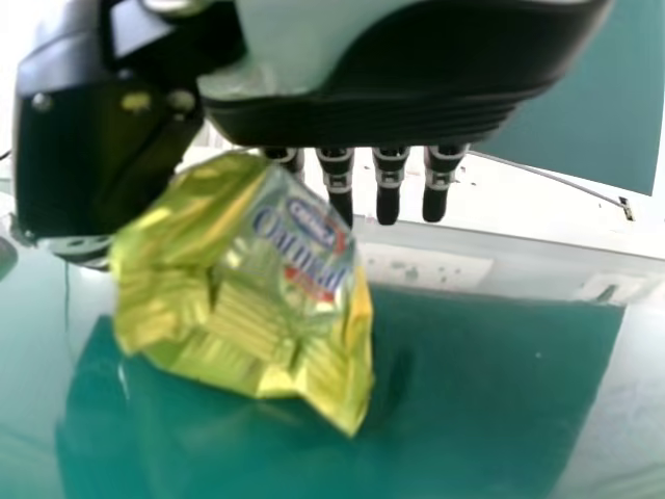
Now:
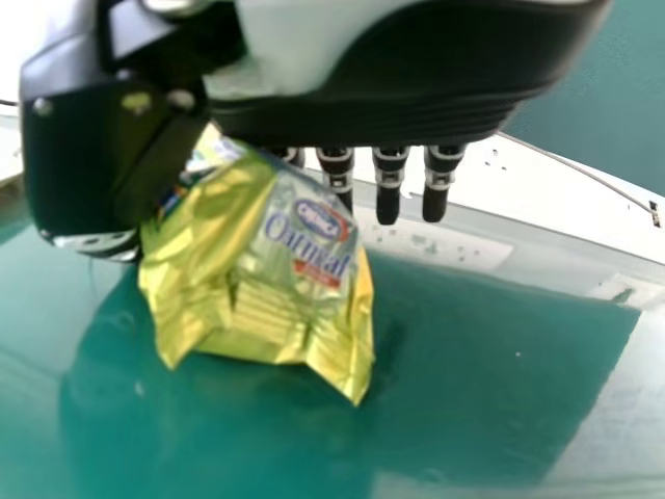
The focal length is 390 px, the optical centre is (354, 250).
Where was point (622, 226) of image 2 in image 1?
[597, 224]
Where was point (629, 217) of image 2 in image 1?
[601, 215]
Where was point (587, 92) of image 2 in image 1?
[543, 99]
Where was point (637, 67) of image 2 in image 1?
[588, 67]
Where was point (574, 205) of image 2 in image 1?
[546, 211]
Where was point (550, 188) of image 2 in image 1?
[520, 198]
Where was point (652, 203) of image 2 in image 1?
[621, 198]
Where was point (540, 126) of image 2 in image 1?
[501, 139]
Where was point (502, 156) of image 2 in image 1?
[469, 173]
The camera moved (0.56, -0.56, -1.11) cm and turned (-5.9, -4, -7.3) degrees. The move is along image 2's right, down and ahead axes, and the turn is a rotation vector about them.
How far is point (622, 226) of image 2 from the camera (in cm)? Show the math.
In image 1: (597, 224)
Lens distortion: too large to triangulate
Depth by eye ~ 46.6 cm
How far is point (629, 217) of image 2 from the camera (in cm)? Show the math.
In image 1: (601, 215)
Lens distortion: too large to triangulate
Depth by eye ~ 47.7 cm
